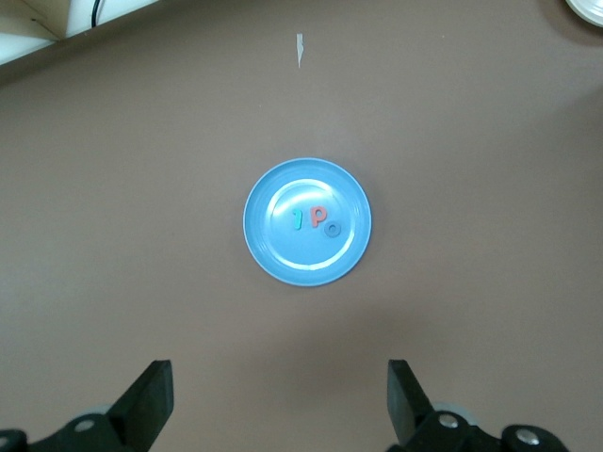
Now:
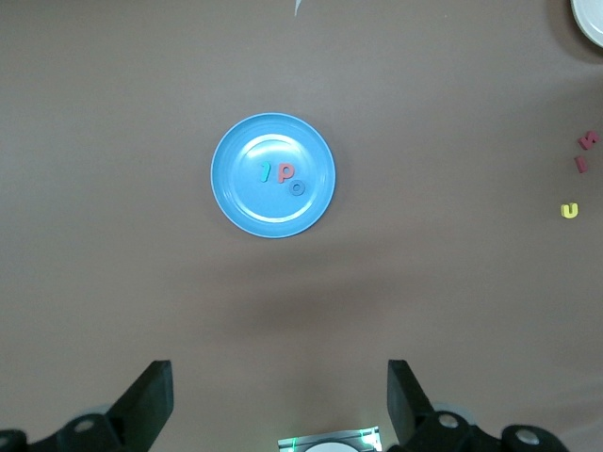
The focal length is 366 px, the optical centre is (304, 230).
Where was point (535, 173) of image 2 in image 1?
[578, 164]
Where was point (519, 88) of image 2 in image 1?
[535, 85]
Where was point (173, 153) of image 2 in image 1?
[203, 218]
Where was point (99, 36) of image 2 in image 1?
[121, 124]
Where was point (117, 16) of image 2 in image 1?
[135, 104]
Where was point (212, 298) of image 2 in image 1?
[265, 363]
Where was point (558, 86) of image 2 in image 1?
[574, 74]
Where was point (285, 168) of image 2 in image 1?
[317, 211]
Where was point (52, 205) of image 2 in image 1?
[92, 294]
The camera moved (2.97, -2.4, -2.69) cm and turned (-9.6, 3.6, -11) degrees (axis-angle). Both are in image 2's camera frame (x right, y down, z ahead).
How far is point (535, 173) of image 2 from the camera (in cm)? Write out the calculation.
Same point in image 1: (578, 164)
Lens distortion: small
Corrected for the turn = (578, 164) rotated by (9.6, -3.6, 11) degrees = (565, 155)
Parallax in x = 565 - 535 = 30 px
Pixels from centre = 565 - 304 = 261 px
Depth = (focal length * move right - pixels from centre * move ahead) / parallax = (366 * 2.97 - 261 * (-2.69)) / 30 = (1087.02 - (-702.09)) / 30 = 1789.11 / 30 = 59.6 cm
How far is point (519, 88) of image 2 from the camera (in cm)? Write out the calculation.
Same point in image 1: (535, 85)
Lens distortion: small
Corrected for the turn = (535, 85) rotated by (9.6, -3.6, 11) degrees = (549, 65)
Parallax in x = 549 - 519 = 30 px
Pixels from centre = 549 - 304 = 245 px
Depth = (focal length * move right - pixels from centre * move ahead) / parallax = (366 * 2.97 - 245 * (-2.69)) / 30 = (1087.02 - (-659.05)) / 30 = 1746.07 / 30 = 58.2 cm
